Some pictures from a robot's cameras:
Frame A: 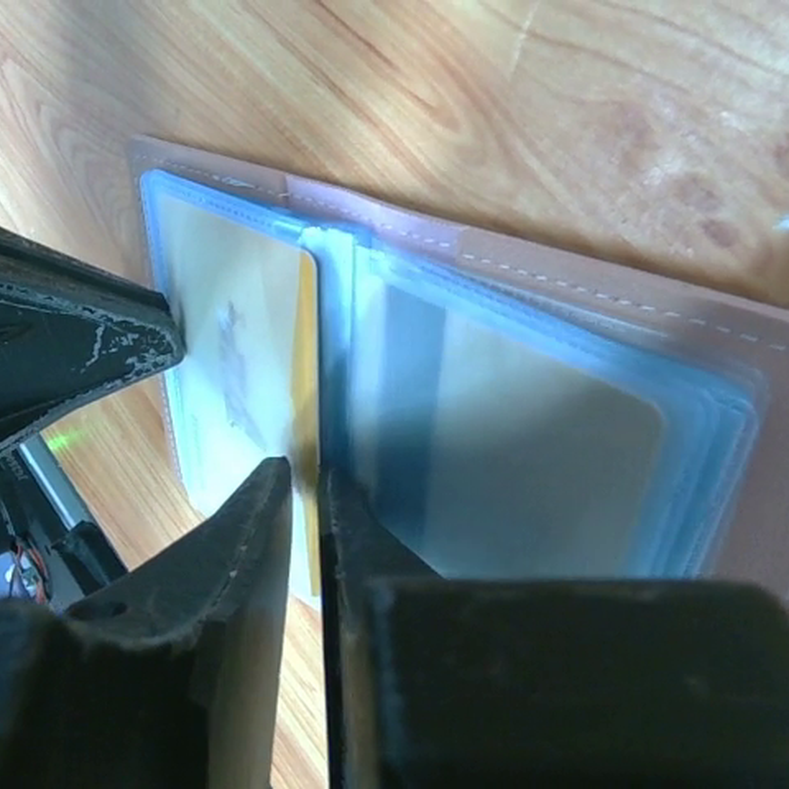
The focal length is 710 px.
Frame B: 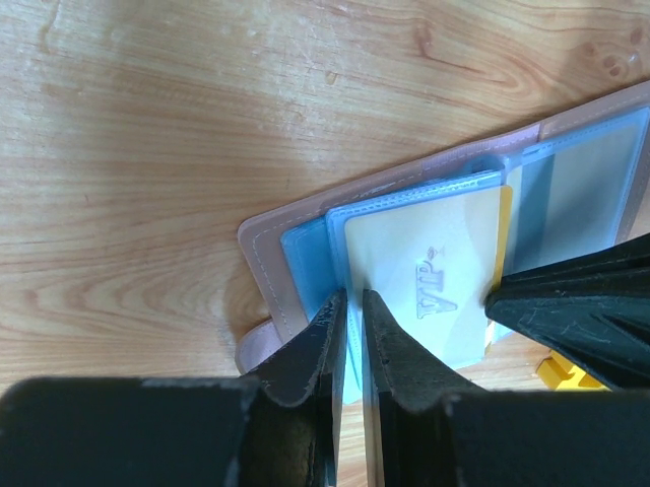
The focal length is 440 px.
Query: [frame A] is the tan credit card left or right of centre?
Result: Left
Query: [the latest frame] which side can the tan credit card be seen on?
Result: Right
